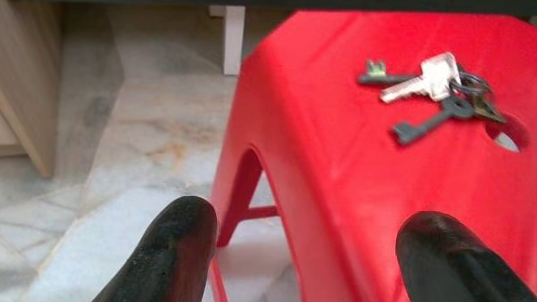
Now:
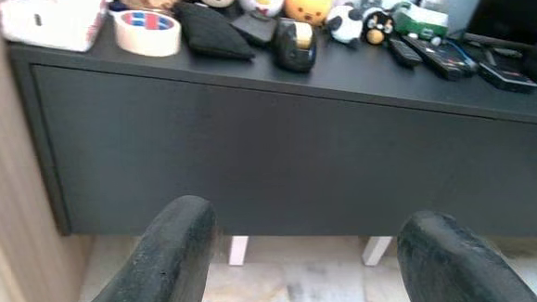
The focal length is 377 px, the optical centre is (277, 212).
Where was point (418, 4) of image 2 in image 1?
out of view
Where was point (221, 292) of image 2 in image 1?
[218, 100]
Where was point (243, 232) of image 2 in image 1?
[236, 1]
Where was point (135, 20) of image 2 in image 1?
out of view
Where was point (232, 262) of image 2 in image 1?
[227, 70]
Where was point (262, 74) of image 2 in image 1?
out of view
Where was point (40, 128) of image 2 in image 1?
out of view
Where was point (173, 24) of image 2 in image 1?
out of view
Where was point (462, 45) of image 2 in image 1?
out of view
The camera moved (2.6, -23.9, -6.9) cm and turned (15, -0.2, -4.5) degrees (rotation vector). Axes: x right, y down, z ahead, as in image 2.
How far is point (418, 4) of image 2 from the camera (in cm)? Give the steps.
In image 1: out of view, so can't triangulate
Depth: about 93.0 cm
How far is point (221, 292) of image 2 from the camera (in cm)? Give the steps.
In image 1: (218, 100)
Lens distortion: small
Without the rotation = (218, 100) rotated by (-15, 0.2, 4.5) degrees = (227, 198)
Shift in y = 198 - 292 = -94 px
Pixels from centre = 198 - 212 = -14 px
Depth = (focal length * move down - pixels from centre * move ahead) / shift = (377 * (-23.9) - (-14) * (-6.9)) / (-94) = (-9010.3 - 96.6) / (-94) = -9106.9 / (-94) = 96.9 cm
